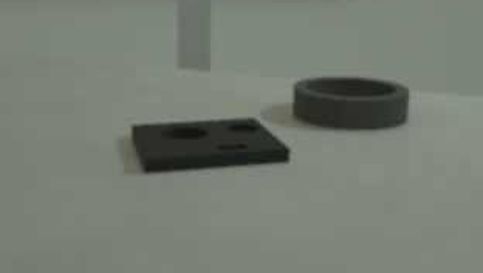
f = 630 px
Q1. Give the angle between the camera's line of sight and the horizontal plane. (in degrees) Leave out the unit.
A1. 16

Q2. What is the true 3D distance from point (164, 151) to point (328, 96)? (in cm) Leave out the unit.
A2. 15

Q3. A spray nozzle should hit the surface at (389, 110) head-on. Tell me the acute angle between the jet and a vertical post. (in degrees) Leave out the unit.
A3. 90

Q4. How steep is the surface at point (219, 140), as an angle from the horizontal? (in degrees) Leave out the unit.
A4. 3

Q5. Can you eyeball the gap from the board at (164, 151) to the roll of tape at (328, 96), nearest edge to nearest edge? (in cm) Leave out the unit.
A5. 5

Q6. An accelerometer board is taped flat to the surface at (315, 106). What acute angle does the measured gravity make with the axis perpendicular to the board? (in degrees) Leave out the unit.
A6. 90

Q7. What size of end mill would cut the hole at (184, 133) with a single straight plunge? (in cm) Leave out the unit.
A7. 3

